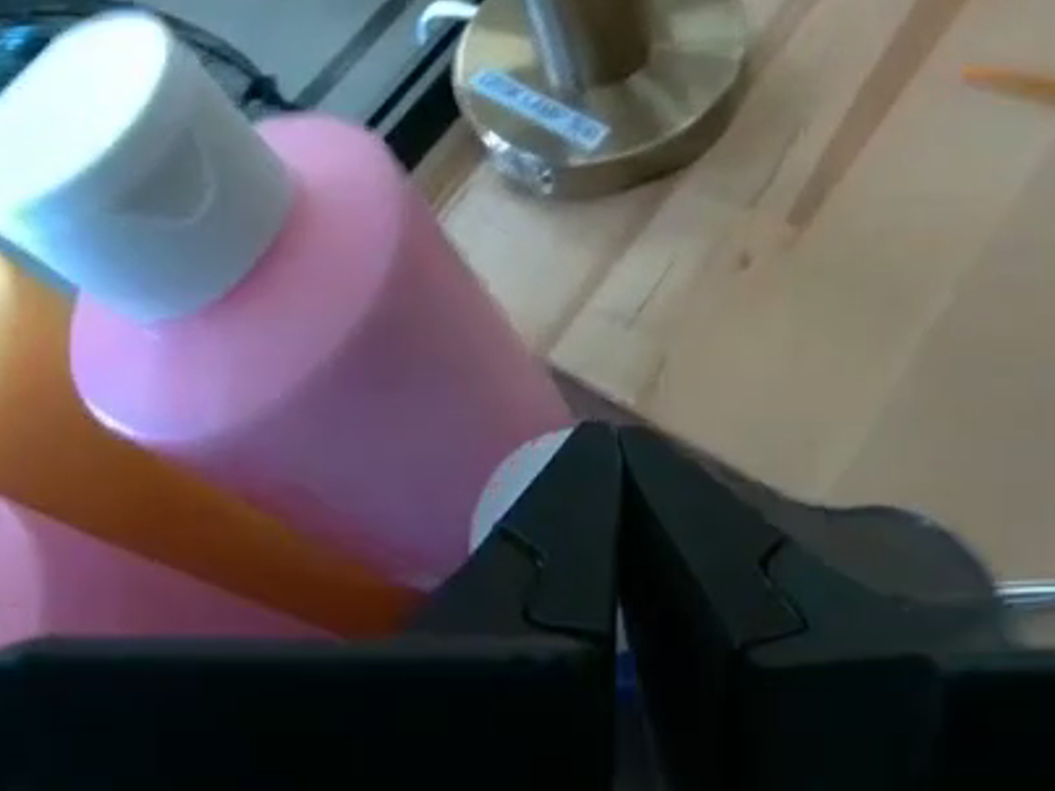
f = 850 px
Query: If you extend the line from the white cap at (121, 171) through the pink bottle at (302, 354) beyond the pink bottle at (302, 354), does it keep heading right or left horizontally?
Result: right
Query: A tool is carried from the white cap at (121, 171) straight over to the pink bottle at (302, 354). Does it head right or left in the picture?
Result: right
